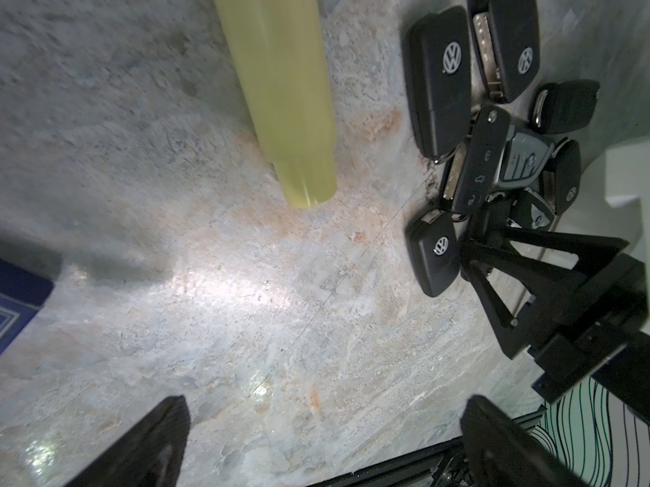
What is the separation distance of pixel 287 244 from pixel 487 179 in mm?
138

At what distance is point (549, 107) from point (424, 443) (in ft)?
1.172

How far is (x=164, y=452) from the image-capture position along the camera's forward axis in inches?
3.13

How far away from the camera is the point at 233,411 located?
17.1 cm

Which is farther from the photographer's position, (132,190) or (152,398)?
(152,398)

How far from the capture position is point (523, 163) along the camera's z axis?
0.677ft

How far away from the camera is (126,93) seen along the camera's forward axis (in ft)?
0.313

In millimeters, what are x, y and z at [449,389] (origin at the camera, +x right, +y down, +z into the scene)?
(143, 158, 324)

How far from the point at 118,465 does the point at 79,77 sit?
0.105 meters

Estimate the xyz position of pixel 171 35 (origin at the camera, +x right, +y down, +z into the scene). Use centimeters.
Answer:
(-5.2, -6.6, 9.6)

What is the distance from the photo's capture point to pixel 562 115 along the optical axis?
0.676 feet

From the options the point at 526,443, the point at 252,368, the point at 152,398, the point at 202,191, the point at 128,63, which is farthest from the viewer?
the point at 252,368

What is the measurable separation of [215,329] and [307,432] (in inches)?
5.04

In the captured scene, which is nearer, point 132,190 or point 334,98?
point 132,190

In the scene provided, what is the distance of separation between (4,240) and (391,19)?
173 mm

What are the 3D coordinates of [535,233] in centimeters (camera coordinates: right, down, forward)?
(16.9, -0.7, 22.7)

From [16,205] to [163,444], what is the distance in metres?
0.087

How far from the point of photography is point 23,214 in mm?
93

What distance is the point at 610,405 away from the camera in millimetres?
565

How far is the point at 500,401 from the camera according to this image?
442 millimetres

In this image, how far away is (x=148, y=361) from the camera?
0.132m

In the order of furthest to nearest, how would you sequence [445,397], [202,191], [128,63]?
1. [445,397]
2. [202,191]
3. [128,63]

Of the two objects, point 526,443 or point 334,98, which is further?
point 334,98
